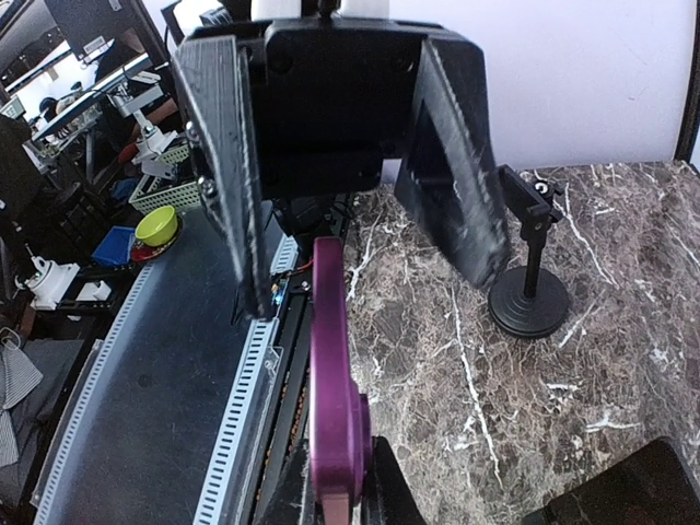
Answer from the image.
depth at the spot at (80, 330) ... 766 mm
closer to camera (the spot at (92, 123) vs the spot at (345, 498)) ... the spot at (345, 498)
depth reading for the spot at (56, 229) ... 2283 mm
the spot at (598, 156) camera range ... 608 mm
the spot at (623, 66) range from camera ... 474 mm
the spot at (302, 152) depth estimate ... 135 mm
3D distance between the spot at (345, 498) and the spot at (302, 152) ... 114 mm
